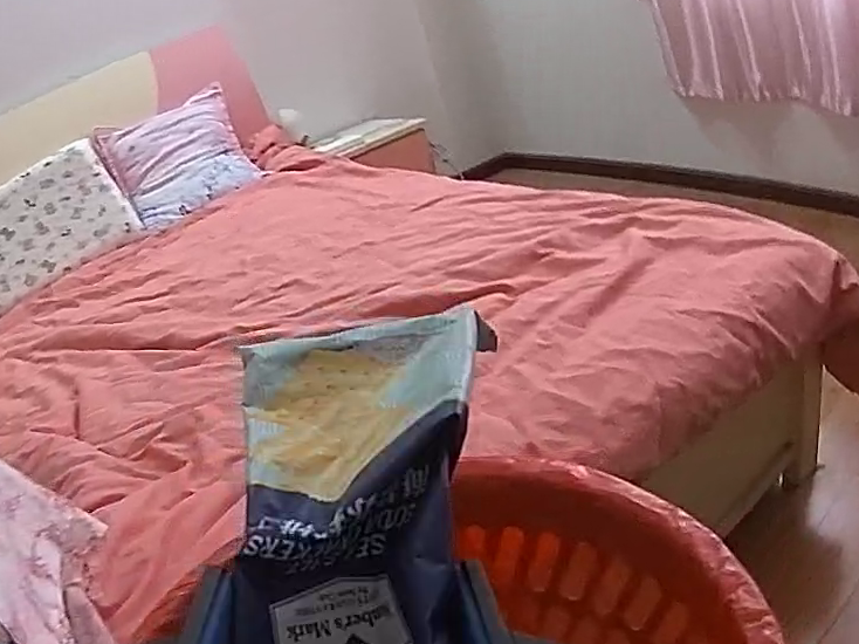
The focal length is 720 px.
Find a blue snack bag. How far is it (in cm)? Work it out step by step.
Position in the image: (351, 541)
Edges: (232, 567), (454, 578)
Apparent size = sqrt((454 - 232)^2 + (578 - 567)^2) = 222 px
True size: about 3.7 cm
Depth = focal length * true size / apparent size = 720 * 3.7 / 222 = 12.0 cm
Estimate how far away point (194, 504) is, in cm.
83.5
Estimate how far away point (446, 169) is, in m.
2.968
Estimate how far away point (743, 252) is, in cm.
90.1
